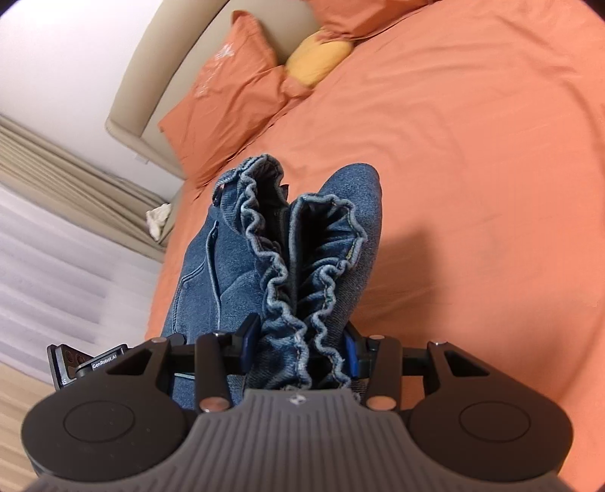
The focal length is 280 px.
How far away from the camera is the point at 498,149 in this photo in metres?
0.24

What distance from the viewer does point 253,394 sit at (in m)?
0.06

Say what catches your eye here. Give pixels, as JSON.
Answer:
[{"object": "curtain", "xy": [56, 226]}]

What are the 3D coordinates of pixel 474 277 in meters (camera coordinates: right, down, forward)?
(0.164, 0.020, 0.232)

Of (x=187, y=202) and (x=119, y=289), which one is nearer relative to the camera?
(x=187, y=202)

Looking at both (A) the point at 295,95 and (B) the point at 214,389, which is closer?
(B) the point at 214,389

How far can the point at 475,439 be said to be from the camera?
4.1cm

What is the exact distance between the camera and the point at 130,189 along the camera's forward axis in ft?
5.46

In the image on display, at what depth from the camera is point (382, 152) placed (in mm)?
390

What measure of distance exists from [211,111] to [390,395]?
971 millimetres

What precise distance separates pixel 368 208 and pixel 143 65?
1.31 metres

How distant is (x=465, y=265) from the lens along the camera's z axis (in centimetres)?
24.5

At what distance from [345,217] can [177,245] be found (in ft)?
3.46

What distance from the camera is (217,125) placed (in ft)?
2.74

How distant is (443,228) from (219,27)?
3.382 feet

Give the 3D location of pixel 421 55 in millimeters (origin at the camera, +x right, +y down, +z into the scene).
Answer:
(220, -372, 386)

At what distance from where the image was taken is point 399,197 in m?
0.34

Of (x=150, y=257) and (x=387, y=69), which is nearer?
(x=387, y=69)
